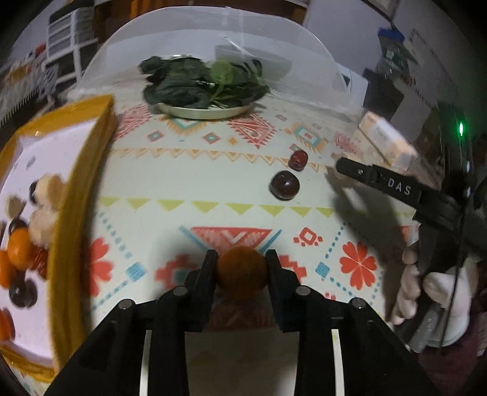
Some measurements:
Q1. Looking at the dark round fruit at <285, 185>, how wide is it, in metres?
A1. Approximately 0.027 metres.

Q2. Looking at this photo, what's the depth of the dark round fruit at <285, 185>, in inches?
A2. Its depth is about 6.5 inches.

